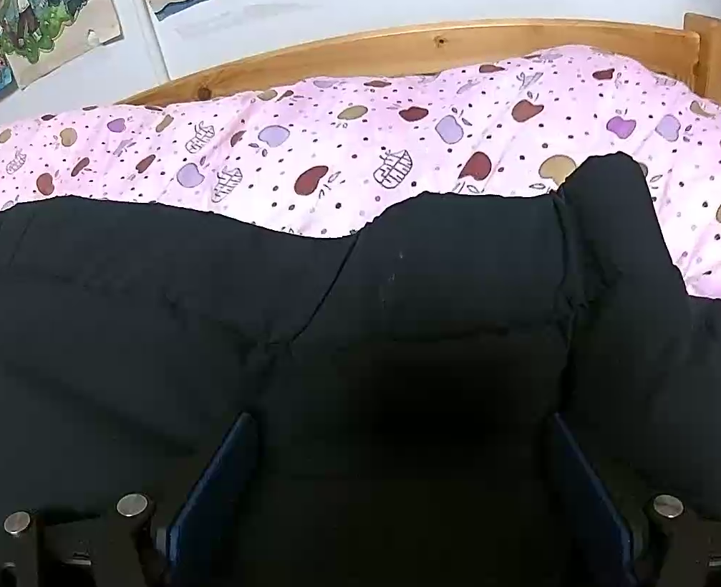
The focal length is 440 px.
the spot at pixel (x=278, y=114) camera depth (cm): 26.4
the spot at pixel (x=216, y=59) to the spot at pixel (x=76, y=148) straight line (cm): 28.0
the spot at pixel (x=109, y=138) depth value (cm): 29.6
